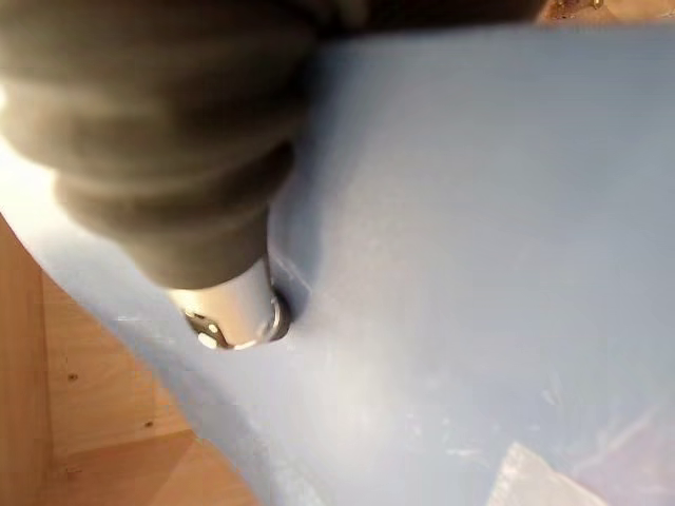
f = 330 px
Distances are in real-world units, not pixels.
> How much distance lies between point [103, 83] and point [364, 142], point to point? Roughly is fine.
Just about 2 inches.
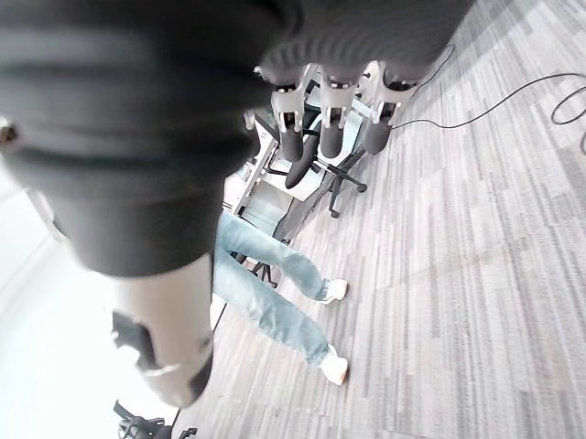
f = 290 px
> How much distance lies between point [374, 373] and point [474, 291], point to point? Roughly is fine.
Just about 21 inches.
